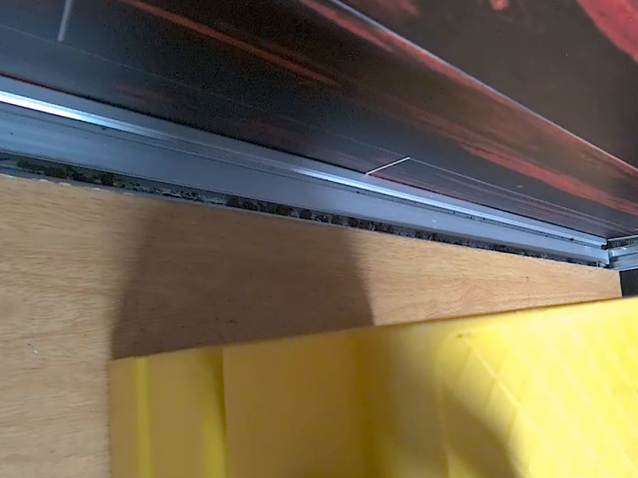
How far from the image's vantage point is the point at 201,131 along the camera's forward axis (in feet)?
1.021

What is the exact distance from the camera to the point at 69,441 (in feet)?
0.785

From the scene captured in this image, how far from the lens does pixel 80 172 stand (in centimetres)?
27.2

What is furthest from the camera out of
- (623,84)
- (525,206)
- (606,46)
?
(525,206)

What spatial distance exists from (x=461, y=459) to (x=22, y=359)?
0.764ft

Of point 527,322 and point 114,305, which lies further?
point 114,305

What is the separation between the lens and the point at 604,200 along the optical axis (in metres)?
0.441

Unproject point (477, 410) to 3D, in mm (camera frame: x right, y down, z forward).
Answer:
(28, 29, 75)

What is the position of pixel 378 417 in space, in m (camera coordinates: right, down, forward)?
(0.010, 0.026, 0.068)

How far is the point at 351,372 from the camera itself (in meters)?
0.072

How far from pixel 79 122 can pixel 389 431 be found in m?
0.269

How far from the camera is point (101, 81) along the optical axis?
259 mm

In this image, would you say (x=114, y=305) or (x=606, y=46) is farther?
(x=114, y=305)

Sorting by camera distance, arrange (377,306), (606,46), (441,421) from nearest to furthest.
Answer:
(441,421) → (606,46) → (377,306)

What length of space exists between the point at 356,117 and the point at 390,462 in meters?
0.240

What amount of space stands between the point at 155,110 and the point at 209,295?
0.107 meters

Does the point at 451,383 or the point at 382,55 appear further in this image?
the point at 382,55

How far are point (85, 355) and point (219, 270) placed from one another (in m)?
0.081

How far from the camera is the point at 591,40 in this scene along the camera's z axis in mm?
192

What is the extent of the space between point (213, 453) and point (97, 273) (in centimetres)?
16.7

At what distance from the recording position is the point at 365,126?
29.3cm

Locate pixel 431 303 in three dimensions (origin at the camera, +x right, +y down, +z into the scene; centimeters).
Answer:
(10.3, 5.5, 38.9)

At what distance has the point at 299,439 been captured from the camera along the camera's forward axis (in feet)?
0.275
